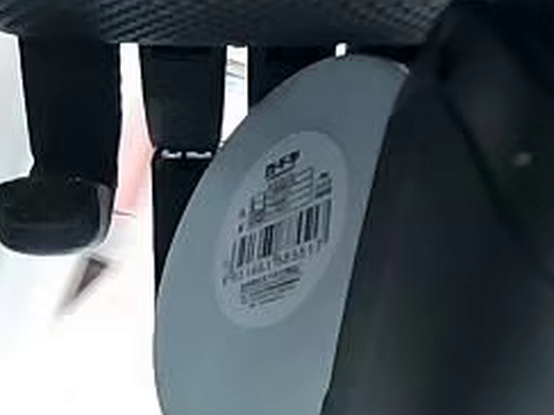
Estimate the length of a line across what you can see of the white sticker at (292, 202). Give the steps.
Physical size ≈ 2.9 cm
Edge pixels: (245, 324), (320, 131)
Size in the image = √((320 − 245)² + (324 − 131)²) = 207 px
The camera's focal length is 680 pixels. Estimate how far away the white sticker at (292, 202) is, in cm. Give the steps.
Distance = focal length × physical size ÷ size in the image = 680 × 2.9 ÷ 207 = 9.5 cm
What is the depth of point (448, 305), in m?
0.05
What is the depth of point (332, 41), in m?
0.10
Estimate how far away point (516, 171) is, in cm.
4.5
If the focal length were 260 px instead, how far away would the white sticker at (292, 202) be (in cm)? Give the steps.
Distance = focal length × physical size ÷ size in the image = 260 × 2.9 ÷ 207 = 3.6 cm
